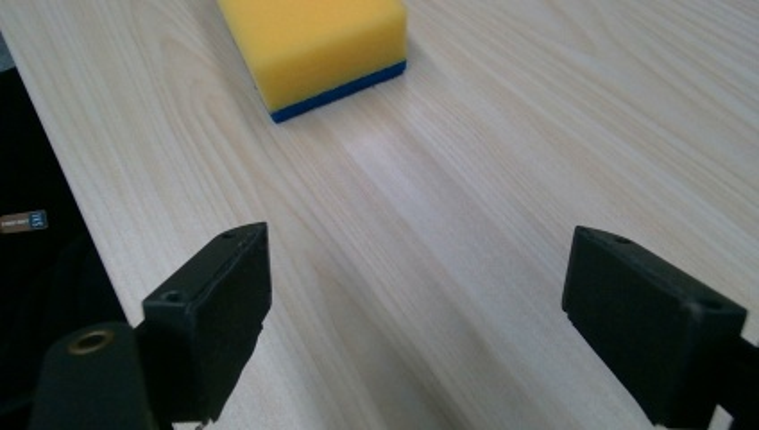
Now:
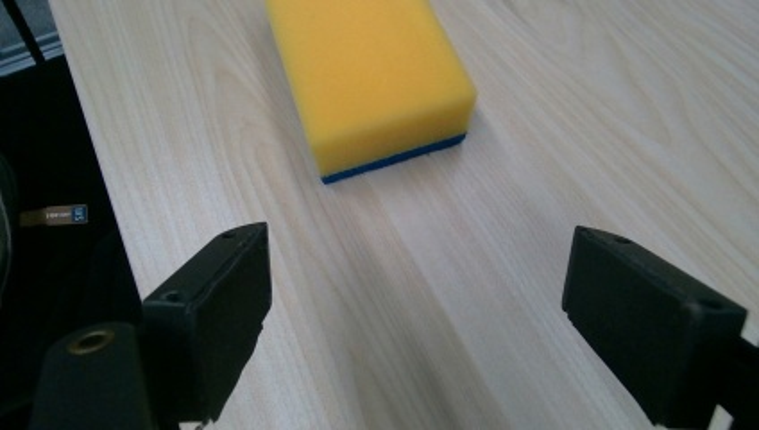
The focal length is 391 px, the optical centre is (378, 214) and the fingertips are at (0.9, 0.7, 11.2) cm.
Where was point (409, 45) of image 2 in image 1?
out of view
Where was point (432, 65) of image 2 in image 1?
out of view
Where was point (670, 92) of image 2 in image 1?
[589, 11]
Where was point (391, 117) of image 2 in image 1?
[328, 38]
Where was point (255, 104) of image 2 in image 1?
[202, 65]
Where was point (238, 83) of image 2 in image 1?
[184, 48]
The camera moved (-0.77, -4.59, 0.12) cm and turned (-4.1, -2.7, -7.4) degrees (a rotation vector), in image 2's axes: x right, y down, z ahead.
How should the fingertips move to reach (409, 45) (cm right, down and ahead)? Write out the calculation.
Match in image 1: out of view, so can't triangulate
Depth ≈ 16.1 cm
Right of the camera = (x - centre x) * depth / focal length = (409 - 378) * 16.1 / 391 = 1.3 cm
Down from the camera = (y - centre y) * depth / focal length = (45 - 214) * 16.1 / 391 = -7.0 cm
Offset = (right, down, depth) - fingertips = (1.3, -7.0, 16.1) - (0.9, 0.7, 11.2) = (0.4, -7.7, 4.9) cm
Between the fingers? no
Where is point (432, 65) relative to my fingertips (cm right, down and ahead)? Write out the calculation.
Match in image 1: out of view, so can't triangulate
Depth ≈ 15.7 cm
Right of the camera = (x - centre x) * depth / focal length = (432 - 378) * 15.7 / 391 = 2.2 cm
Down from the camera = (y - centre y) * depth / focal length = (65 - 214) * 15.7 / 391 = -6.0 cm
Offset = (right, down, depth) - fingertips = (2.2, -6.0, 15.7) - (0.9, 0.7, 11.2) = (1.3, -6.7, 4.5) cm
Between the fingers? no
